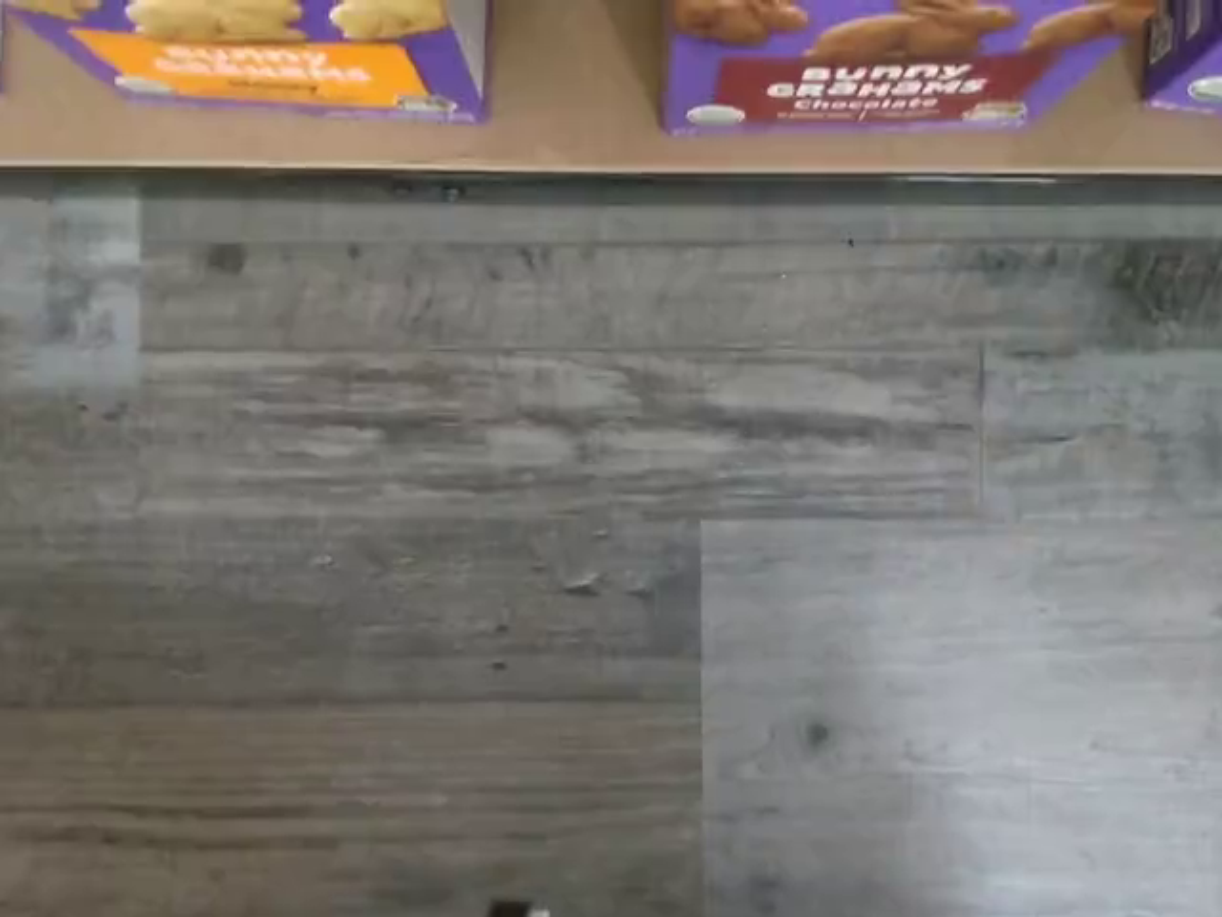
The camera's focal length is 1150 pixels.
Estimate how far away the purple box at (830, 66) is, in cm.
36.6
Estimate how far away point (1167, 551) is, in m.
0.51
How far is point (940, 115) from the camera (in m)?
0.42
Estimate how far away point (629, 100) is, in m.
0.44
